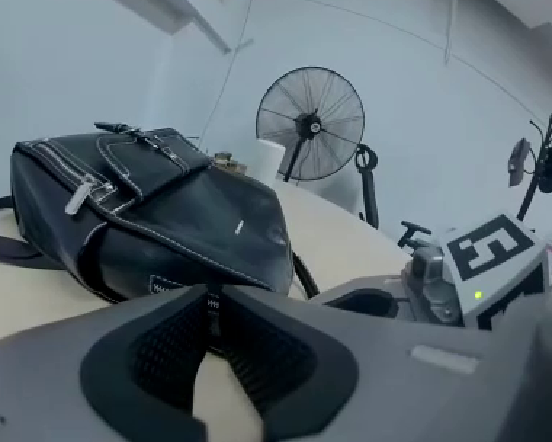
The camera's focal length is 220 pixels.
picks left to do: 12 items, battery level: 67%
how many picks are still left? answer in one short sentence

there are 12 items left to pick.

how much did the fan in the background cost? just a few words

can't tell from the photo

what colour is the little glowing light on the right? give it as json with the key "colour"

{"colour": "green"}

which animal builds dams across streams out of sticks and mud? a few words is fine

the beaver

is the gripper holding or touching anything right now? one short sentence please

its tips are right up against the bag, but it's not clear that they've gripped it.

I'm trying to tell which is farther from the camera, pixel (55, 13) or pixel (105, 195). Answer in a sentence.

I think pixel (55, 13).

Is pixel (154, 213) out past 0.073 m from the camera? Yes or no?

Yes.

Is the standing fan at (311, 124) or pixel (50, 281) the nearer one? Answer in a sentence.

Pixel (50, 281) is the nearer one.

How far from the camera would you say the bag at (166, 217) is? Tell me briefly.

0.180 m from the camera.

